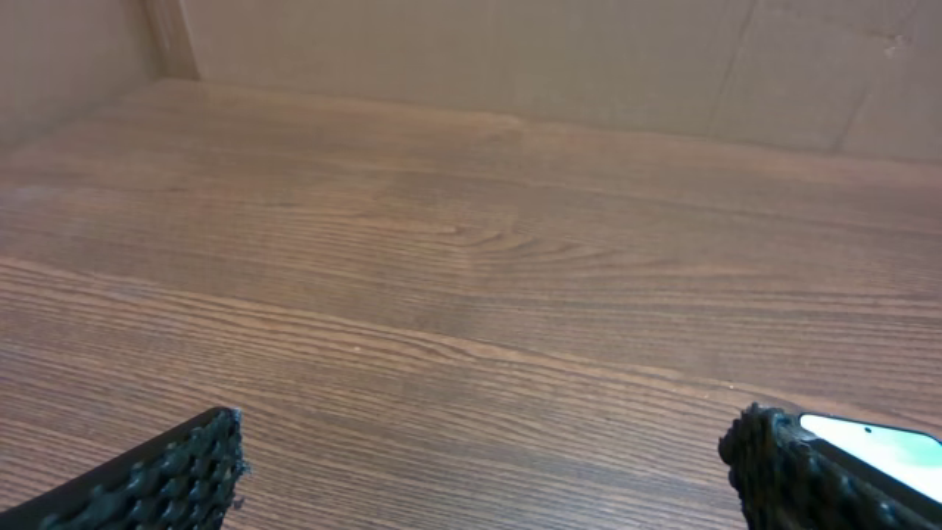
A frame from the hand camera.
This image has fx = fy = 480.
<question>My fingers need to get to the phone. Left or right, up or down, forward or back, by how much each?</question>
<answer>22.1 cm to the right, 12.8 cm down and 11.0 cm forward</answer>
